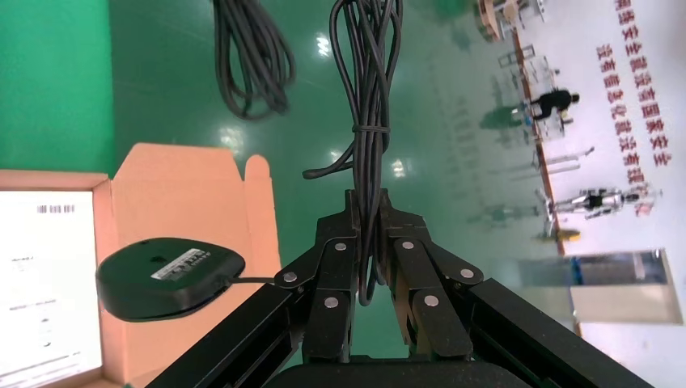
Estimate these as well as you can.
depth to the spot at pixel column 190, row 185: 45.7 centimetres
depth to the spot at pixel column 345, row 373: 6.7 centimetres
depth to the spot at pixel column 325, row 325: 8.2 centimetres
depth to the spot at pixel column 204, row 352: 7.6 centimetres
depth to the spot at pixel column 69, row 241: 39.4 centimetres
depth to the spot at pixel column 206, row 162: 47.8 centimetres
